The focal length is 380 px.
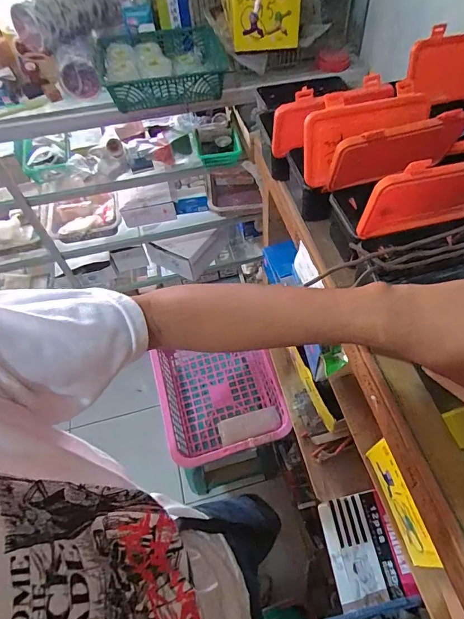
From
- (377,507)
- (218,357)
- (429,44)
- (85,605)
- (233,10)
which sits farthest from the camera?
(218,357)

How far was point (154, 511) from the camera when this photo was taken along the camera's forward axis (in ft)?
1.390

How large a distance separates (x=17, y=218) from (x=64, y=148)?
304 mm

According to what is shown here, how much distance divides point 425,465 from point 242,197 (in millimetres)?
1212

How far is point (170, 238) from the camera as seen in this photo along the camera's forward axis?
140.1cm

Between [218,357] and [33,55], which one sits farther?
[218,357]

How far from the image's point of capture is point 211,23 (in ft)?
3.339

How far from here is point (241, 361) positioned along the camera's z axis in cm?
117.8

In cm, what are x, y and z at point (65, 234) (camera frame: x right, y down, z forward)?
(-53.4, -24.4, 128.8)

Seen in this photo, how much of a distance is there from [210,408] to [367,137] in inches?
35.72

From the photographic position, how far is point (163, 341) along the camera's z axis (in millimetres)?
402

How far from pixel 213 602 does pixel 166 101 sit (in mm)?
993

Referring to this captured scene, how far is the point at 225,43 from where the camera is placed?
996 mm

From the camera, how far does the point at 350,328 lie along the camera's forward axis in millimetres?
296

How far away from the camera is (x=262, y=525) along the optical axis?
741 millimetres

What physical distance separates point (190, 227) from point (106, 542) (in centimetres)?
113.2

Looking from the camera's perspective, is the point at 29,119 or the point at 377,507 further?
the point at 29,119

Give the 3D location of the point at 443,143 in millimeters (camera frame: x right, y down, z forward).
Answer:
(228, -177, 384)

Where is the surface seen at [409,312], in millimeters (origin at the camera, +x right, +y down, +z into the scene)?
(135, 3, 272)

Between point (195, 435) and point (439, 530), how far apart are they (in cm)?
83.8

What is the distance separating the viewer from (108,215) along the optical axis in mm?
1325

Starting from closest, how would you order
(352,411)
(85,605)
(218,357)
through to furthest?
1. (85,605)
2. (352,411)
3. (218,357)

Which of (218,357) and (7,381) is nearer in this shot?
(7,381)
